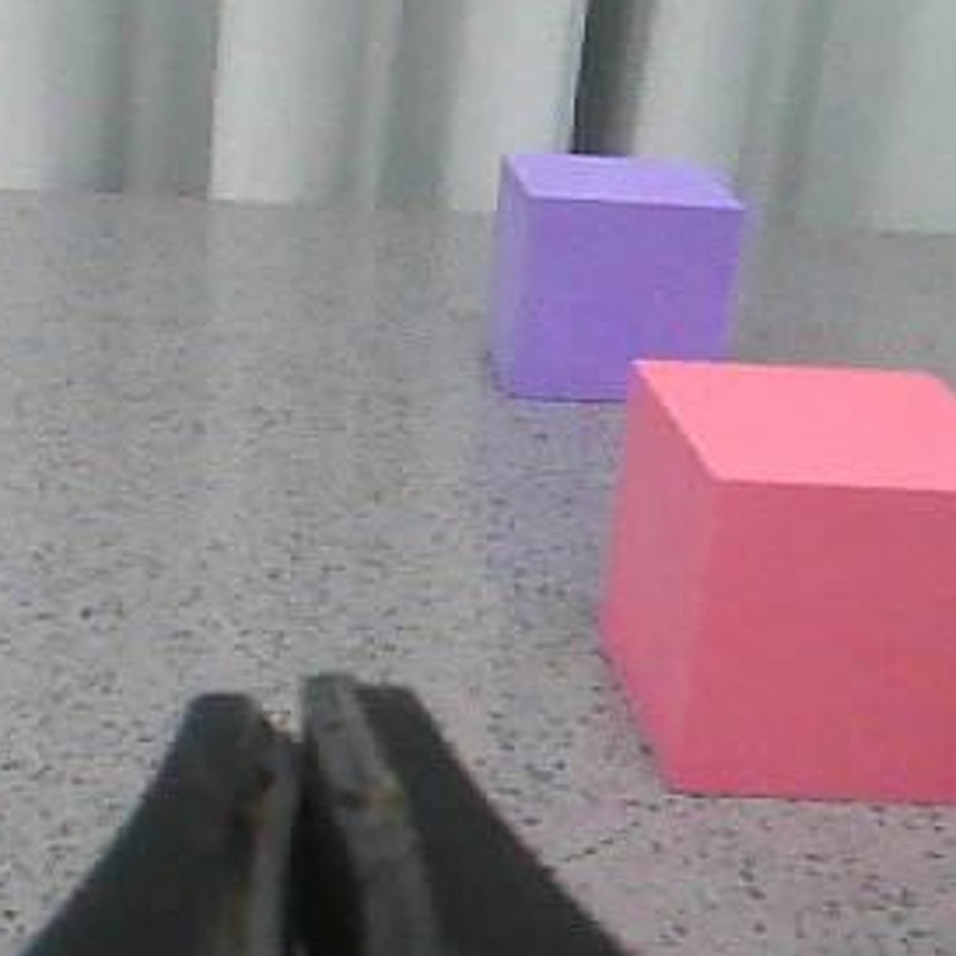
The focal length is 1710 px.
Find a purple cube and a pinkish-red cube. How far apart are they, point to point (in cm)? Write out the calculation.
Purple cube: at (614, 246), depth ≈ 48.1 cm
Pinkish-red cube: at (831, 541), depth ≈ 28.8 cm
Gap across the image ≈ 6.8 cm
Depth gap = 48.1 - 28.8 = 19.3 cm
Straight-line distance = sqrt(gap across the image^2 + depth gap^2) = sqrt(6.8^2 + 19.3^2) = 20.5 cm
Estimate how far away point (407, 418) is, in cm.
47.4
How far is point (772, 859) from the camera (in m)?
0.286
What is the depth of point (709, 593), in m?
0.292
